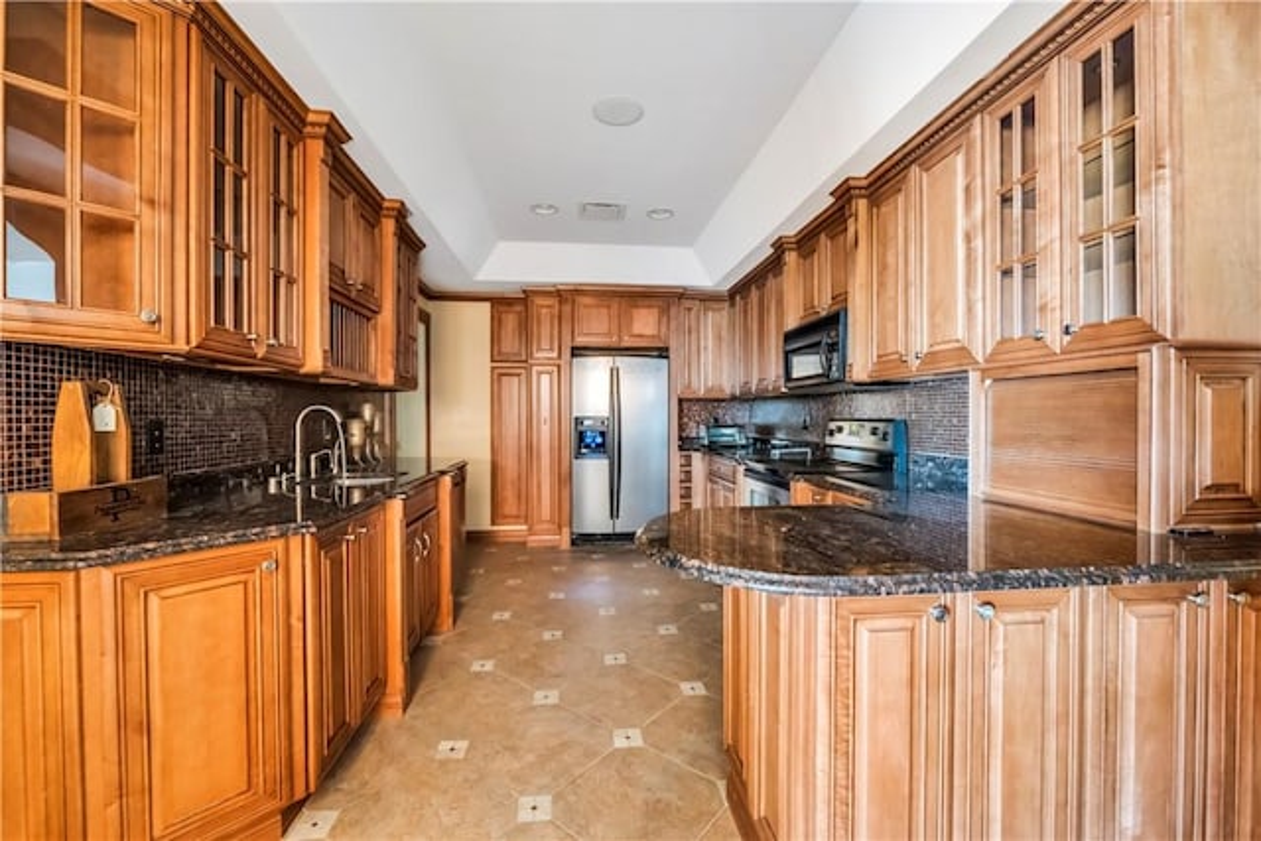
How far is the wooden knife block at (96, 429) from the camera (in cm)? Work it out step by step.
Opposite edges: (84, 379), (84, 488)
Actual size: about 29.1 cm
Apparent size = 488 - 379 = 109 px
Focal length: about 540 px
Depth = focal length * actual size / apparent size = 540 * 29.1 / 109 = 144.2 cm
